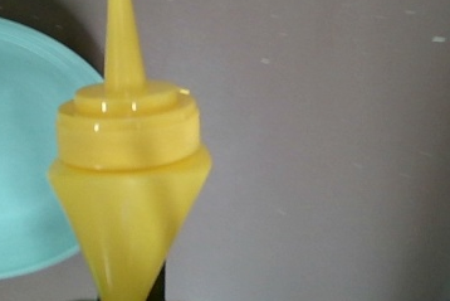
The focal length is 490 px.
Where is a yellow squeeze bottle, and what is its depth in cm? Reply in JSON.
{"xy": [128, 173], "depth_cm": 12.0}
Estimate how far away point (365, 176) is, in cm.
40.2
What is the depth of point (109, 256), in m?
0.12
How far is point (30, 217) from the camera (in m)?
0.34
